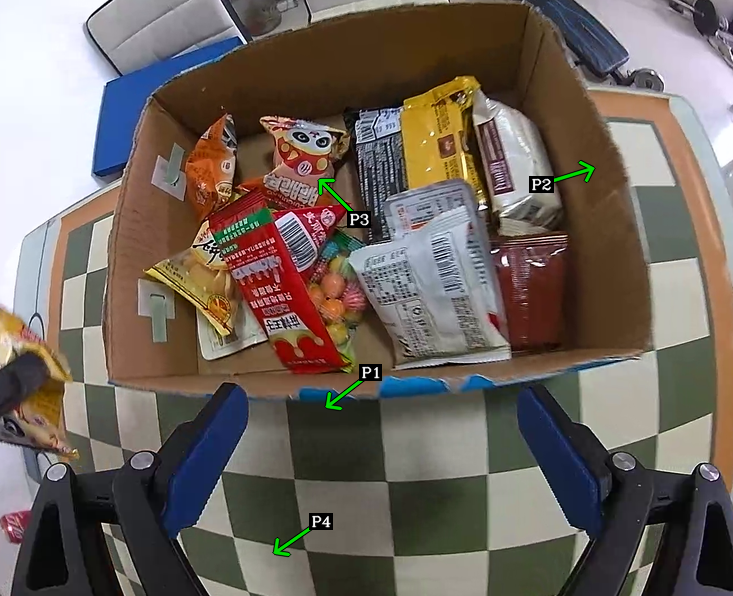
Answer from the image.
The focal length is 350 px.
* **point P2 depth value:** 0.161 metres
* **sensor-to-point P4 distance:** 0.244 metres
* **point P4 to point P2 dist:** 0.384 metres
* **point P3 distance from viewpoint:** 0.248 metres
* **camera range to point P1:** 0.257 metres
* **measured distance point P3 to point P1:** 0.171 metres
